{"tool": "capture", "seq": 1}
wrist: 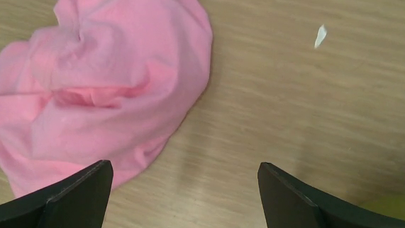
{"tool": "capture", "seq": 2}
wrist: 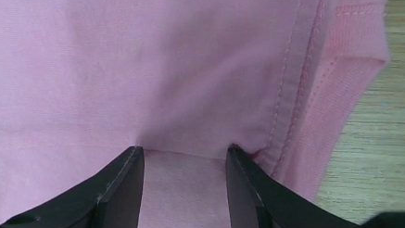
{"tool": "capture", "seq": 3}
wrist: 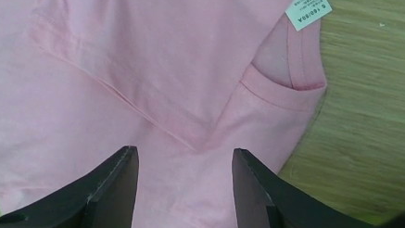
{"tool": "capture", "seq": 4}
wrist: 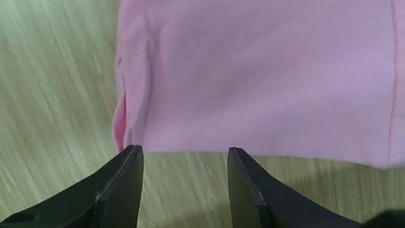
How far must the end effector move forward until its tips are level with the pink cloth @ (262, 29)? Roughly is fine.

~84 mm

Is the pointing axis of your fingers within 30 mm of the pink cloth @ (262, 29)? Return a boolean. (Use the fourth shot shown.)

false

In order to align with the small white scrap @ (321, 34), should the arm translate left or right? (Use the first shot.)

right

